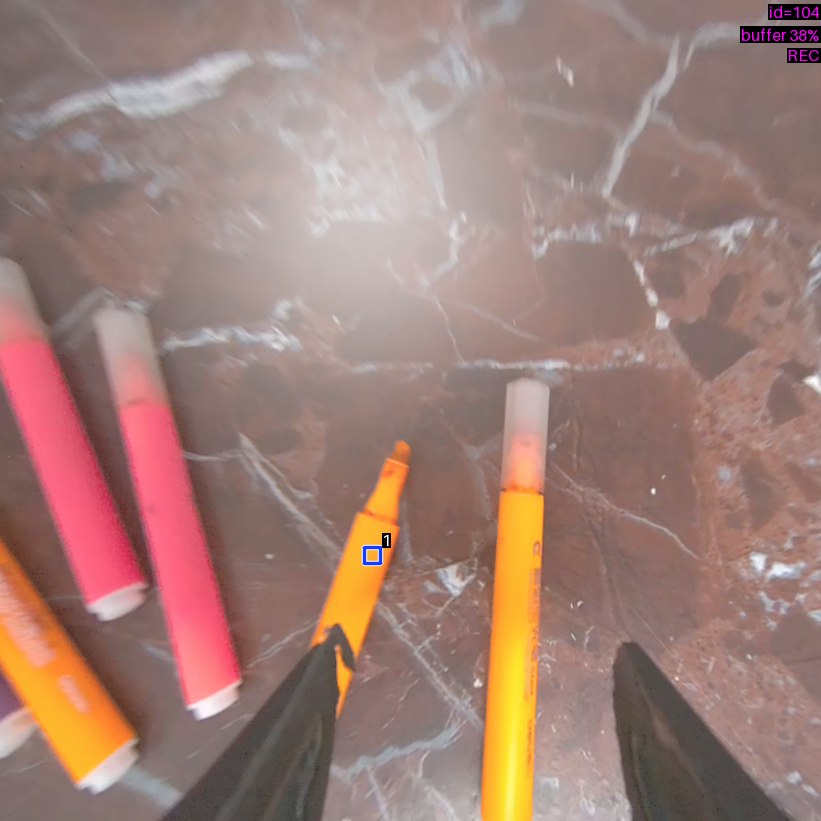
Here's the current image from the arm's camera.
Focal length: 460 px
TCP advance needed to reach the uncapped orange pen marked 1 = 5.4 centimetres
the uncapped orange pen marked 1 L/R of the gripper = left
